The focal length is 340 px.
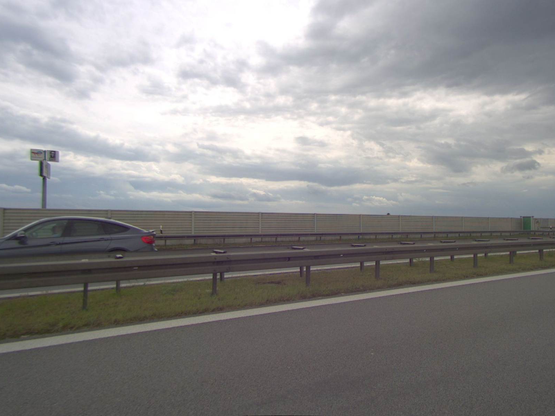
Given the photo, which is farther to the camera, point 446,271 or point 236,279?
point 446,271

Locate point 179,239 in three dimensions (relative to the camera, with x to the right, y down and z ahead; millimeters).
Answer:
(-2649, 818, 9344)

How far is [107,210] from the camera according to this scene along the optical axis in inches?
805

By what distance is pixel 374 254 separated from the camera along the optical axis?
7552 mm

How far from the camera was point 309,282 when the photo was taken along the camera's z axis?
7121mm

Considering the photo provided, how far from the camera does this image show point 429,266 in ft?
29.7

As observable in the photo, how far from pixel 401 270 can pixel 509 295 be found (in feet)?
8.93

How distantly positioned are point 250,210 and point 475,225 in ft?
93.6

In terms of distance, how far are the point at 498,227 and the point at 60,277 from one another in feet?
147

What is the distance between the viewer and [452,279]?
778 centimetres

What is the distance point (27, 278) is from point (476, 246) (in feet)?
33.8

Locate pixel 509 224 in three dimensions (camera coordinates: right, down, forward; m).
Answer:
(29.21, 2.01, 42.45)

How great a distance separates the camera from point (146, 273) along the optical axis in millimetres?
5195

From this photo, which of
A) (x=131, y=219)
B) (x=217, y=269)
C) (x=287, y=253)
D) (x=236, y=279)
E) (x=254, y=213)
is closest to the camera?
(x=217, y=269)

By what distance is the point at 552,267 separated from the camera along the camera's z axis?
9.79 m

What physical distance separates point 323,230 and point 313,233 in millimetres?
2462

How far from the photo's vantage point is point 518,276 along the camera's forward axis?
8.27m

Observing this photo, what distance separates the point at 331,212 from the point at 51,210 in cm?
1961

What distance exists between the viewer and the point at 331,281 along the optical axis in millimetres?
7525

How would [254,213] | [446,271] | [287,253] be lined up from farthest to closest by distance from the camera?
1. [254,213]
2. [446,271]
3. [287,253]

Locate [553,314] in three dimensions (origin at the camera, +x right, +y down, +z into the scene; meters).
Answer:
(4.22, 1.56, 5.13)

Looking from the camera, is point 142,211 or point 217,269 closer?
point 217,269

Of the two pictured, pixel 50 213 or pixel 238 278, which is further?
pixel 50 213
